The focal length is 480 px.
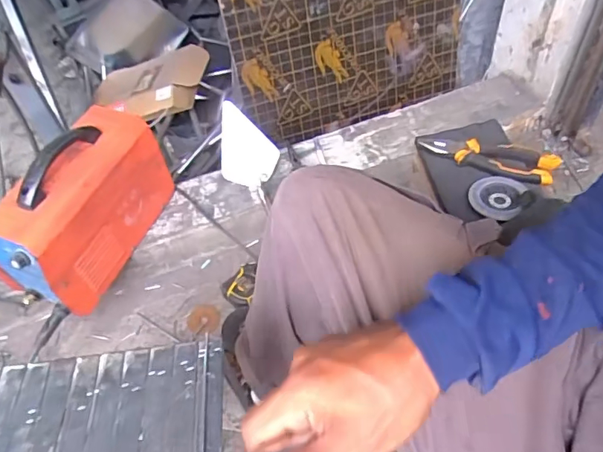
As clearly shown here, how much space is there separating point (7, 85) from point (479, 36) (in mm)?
1109

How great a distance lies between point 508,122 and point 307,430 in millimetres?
1015

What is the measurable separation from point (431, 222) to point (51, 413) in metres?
0.408

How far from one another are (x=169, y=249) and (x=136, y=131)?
0.243m

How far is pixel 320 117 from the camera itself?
1.173 m

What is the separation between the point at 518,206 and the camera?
0.651 m

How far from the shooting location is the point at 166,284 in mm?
1009

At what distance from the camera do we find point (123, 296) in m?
0.997

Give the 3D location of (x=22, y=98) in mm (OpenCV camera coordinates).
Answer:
(-587, -268, 1007)

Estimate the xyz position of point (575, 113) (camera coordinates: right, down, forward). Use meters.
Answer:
(0.621, -0.256, 1.100)

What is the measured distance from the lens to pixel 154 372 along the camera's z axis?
479 millimetres

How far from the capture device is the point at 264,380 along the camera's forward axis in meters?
0.667

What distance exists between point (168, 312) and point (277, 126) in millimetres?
497

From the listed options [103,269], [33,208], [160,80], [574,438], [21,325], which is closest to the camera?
[574,438]

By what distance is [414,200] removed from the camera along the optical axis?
0.499m

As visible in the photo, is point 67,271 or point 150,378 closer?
point 150,378

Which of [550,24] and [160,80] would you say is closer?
[550,24]

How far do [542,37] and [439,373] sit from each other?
3.326ft

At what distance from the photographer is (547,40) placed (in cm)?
103.7

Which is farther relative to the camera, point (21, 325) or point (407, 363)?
point (21, 325)

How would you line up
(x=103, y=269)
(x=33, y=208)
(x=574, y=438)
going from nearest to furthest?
(x=574, y=438) → (x=33, y=208) → (x=103, y=269)

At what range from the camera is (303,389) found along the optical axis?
0.278 m

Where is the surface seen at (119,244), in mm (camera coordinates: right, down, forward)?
(-339, 34, 893)
